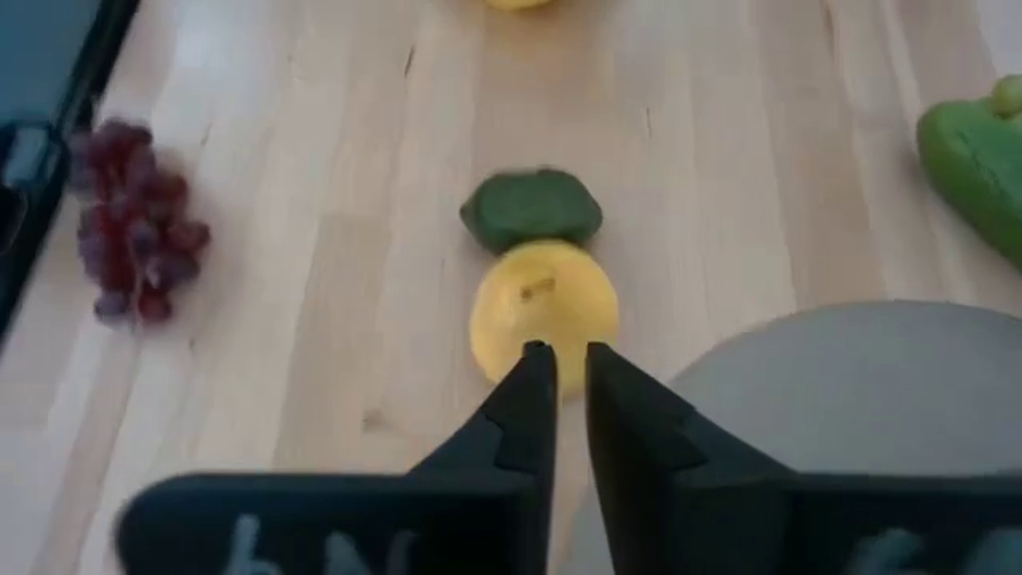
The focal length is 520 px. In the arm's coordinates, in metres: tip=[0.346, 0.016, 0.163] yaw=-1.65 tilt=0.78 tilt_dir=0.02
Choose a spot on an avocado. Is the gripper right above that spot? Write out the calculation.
Avocado: at (530, 208)
Where the gripper would land: (560, 456)
Error right in the picture ≈ -0.011 m
Error up in the picture ≈ 0.126 m
Picture right, in the arm's axes = (cos(yaw), sin(yaw)) = (cos(-1.65), sin(-1.65)) = (-0.079, -0.997)
Picture up, in the arm's axes = (-sin(yaw), cos(yaw)) = (0.997, -0.079)
Move = error right × picture right + error up × picture up = -0.011 × (-0.079, -0.997) + 0.126 × (0.997, -0.079) = (0.126, 0.001) m
Goal = tip + move = (0.346, 0.016) + (0.126, 0.001) = (0.472, 0.017) m
Length of the move = √(0.126² + 0.001²) = 0.126 m
Lined up (within 0.02 m)? 0.126 ≥ 0.02, so no
